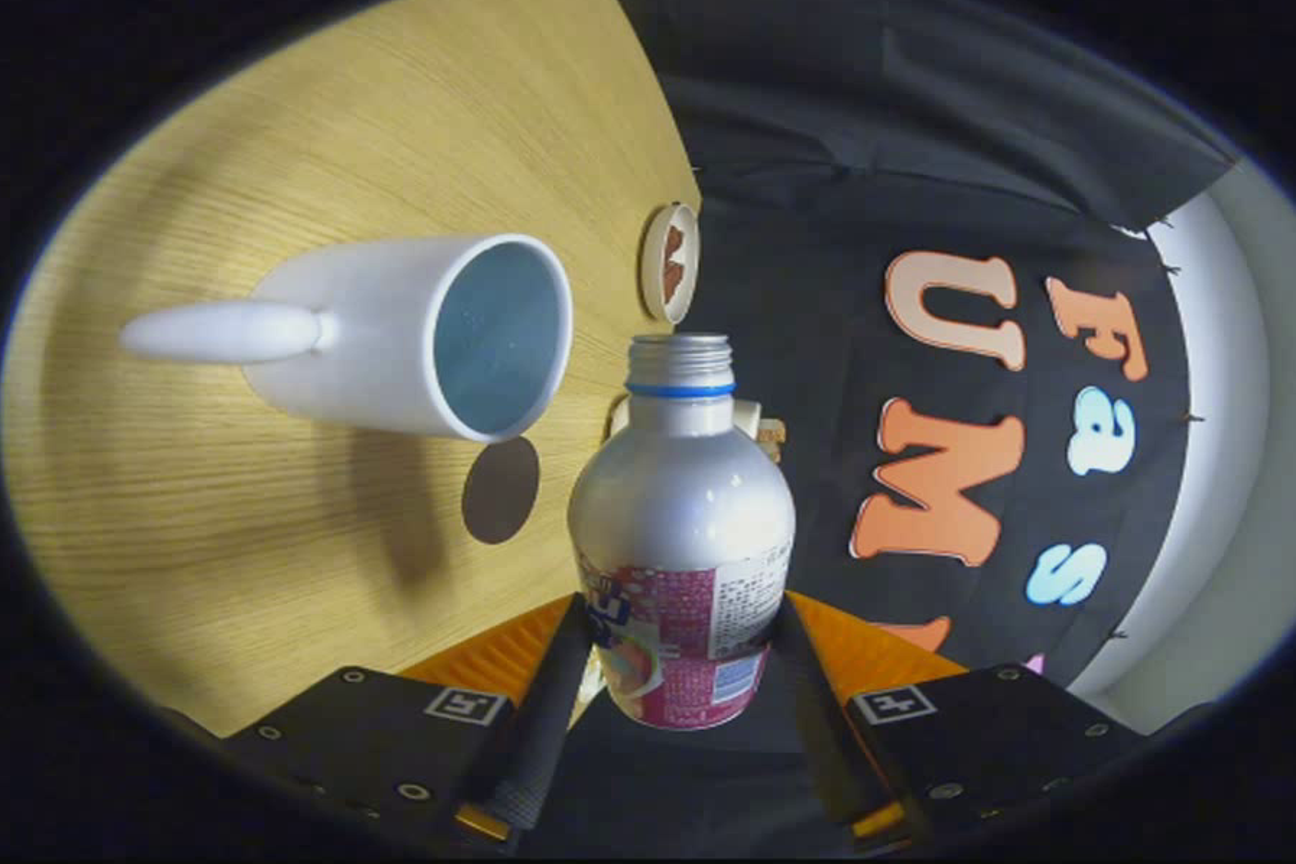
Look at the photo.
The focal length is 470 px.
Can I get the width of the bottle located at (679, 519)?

Approx. 5.9 cm

